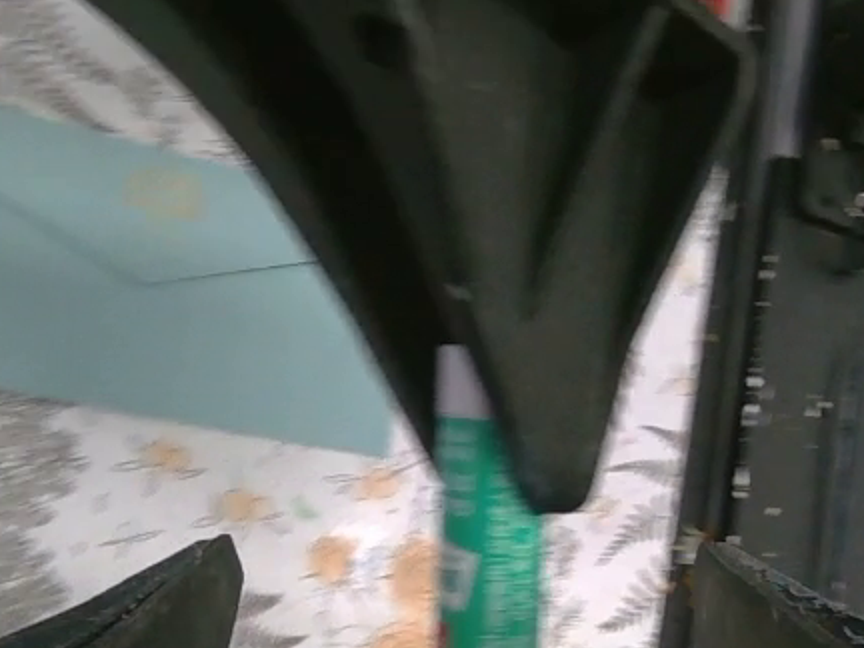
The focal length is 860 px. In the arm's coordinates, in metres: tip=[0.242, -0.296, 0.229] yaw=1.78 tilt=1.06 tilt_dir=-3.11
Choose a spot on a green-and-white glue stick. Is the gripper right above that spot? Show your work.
Green-and-white glue stick: at (493, 527)
Going straight down, the gripper lands at: (457, 563)
Gap right in the image ≈ 0.004 m
Gap up in the image ≈ 0.006 m
Image right, in the arm's axes = (cos(yaw), sin(yaw)) = (cos(1.78), sin(1.78)) = (-0.208, 0.978)
Image up, in the arm's axes = (-sin(yaw), cos(yaw)) = (-0.978, -0.208)
Move = gap right × image right + gap up × image up = 0.004 × (-0.208, 0.978) + 0.006 × (-0.978, -0.208) = (-0.007, 0.003) m
New position = tip + move = (0.242, -0.296) + (-0.007, 0.003) = (0.235, -0.293) m
Length of the move = √((-0.007)² + 0.003²) = 0.008 m
Lined up (within 0.02 m)? 0.008 < 0.02, so yes
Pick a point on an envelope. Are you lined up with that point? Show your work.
Envelope: at (63, 265)
Going straight down, the gripper lands at: (457, 563)
Gap right in the image ≈ -0.100 m
Gap up in the image ≈ 0.122 m
Image right, in the arm's axes = (cos(yaw), sin(yaw)) = (cos(1.78), sin(1.78)) = (-0.208, 0.978)
Image up, in the arm's axes = (-sin(yaw), cos(yaw)) = (-0.978, -0.208)
Move = gap right × image right + gap up × image up = -0.100 × (-0.208, 0.978) + 0.122 × (-0.978, -0.208) = (-0.099, -0.123) m
New position = tip + move = (0.242, -0.296) + (-0.099, -0.123) = (0.143, -0.419) m
Length of the move = √((-0.099)² + (-0.123)²) = 0.158 m
Lined up (within 0.02 m)? 0.158 ≥ 0.02, so no
